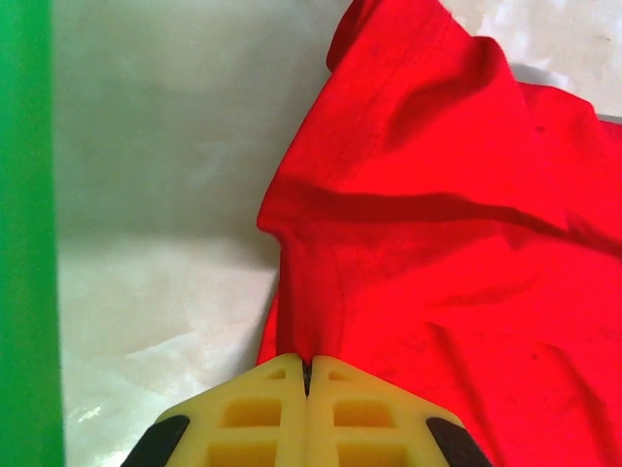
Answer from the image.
Which is nearer to us in this shot, the green basket wall at column 24, row 244 or point column 279, row 386?
Point column 279, row 386.
Point column 115, row 364 — depth?
Roughly 12.6 cm.
Along the viewing direction, how far away is point column 154, row 95?
Roughly 12.1 cm.
How far is point column 402, row 218 from me, looking through this camera?
Roughly 14.8 cm.
In this picture, how far from the camera is point column 514, row 303?
Roughly 16.3 cm.
What's the length of the vector from the green basket wall at column 24, row 244 to point column 154, row 95?
Roughly 6.0 cm.
Is point column 565, row 52 nearer the camera than point column 355, row 336, or is it the reverse?
Point column 355, row 336.
